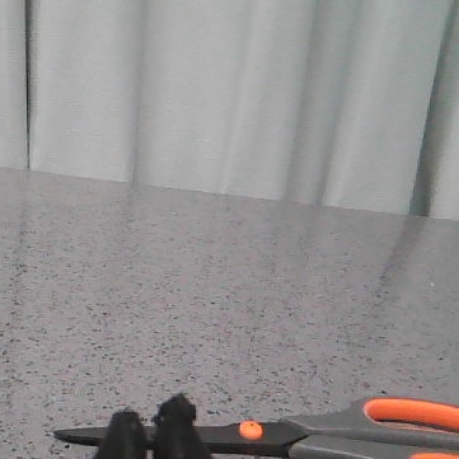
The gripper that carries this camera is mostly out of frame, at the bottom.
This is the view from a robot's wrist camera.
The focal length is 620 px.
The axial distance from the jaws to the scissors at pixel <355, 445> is 122mm.
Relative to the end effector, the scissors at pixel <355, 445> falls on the right.
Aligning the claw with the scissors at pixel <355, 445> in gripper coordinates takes 86mm to the right and 85mm down.
